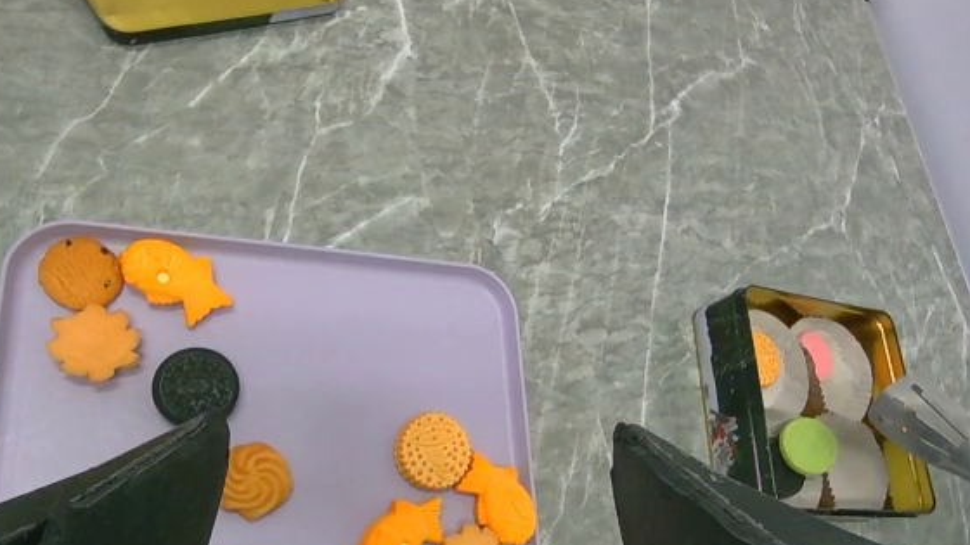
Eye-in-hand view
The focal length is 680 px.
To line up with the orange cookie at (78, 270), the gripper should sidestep left.
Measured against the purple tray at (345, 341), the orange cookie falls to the left in the image.
